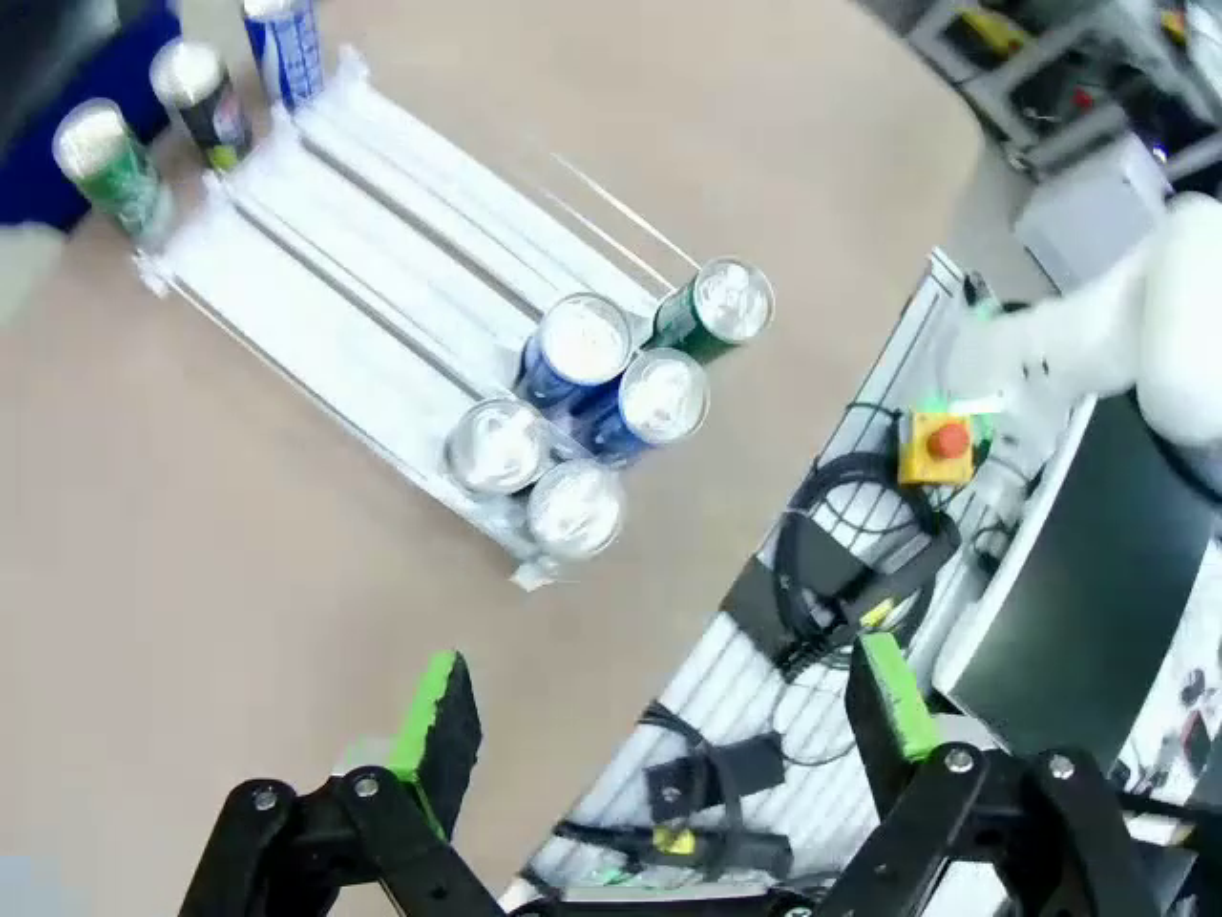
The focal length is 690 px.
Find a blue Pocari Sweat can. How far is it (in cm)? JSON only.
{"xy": [579, 348], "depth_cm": 36.3}
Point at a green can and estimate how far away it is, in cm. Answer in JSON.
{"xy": [722, 306], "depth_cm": 38.5}
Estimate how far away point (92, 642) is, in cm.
39.8
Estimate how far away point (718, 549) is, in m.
0.529
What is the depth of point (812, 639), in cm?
67.8
